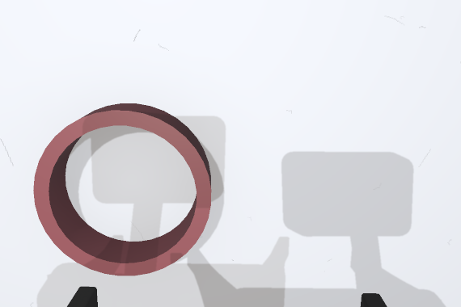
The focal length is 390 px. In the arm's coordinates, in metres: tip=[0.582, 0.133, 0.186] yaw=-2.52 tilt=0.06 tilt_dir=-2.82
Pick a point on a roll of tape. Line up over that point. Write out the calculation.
Roll of tape: at (101, 245)
Spot straight below the gripper: (219, 194)
Gap right in the picture ≈ -0.067 m
Gap up in the picture ≈ -0.025 m
Picture right, in the arm's axes = (cos(yaw), sin(yaw)) = (cos(-2.52), sin(-2.52)) = (-0.813, -0.582)
Picture up, in the arm's axes = (-sin(yaw), cos(yaw)) = (0.582, -0.813)
Move = gap right · picture right + gap up · picture up = -0.067 · (-0.813, -0.582) + (-0.025) · (0.582, -0.813) = (0.040, 0.059) m
Goal = tip + move = (0.582, 0.133) + (0.040, 0.059) = (0.622, 0.192) m
Length of the move = √(0.040² + 0.059²) = 0.071 m
Lined up before the move (within 0.02 m)? 0.071 ≥ 0.02, so no
